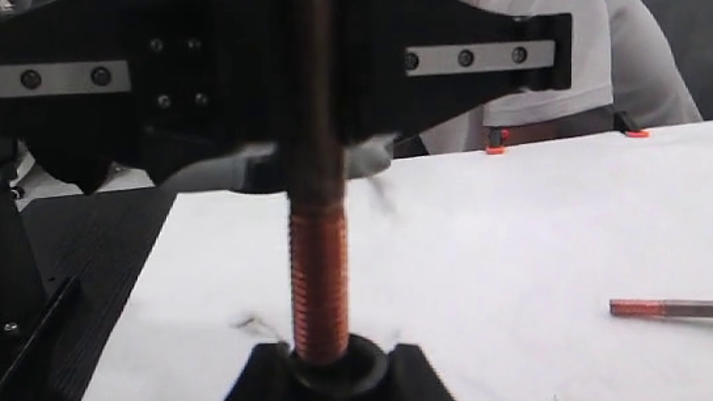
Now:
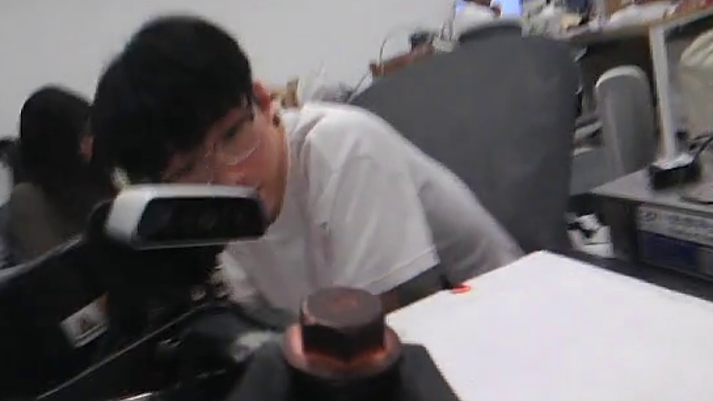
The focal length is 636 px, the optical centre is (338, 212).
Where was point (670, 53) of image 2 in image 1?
out of view
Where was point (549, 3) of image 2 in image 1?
out of view
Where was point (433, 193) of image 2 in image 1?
[625, 26]
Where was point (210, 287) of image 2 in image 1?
moved
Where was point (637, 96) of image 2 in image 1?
out of view
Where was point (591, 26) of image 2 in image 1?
out of view
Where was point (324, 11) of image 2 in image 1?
out of view
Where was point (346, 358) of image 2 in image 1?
moved
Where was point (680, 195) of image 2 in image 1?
out of view
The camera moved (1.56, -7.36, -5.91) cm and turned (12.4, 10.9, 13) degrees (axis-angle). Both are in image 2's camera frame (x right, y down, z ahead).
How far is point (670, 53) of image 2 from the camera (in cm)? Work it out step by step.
In image 1: out of view, so can't triangulate
Depth ≈ 309.8 cm
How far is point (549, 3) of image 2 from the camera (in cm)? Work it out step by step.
In image 1: out of view, so can't triangulate
Depth ≈ 363.0 cm
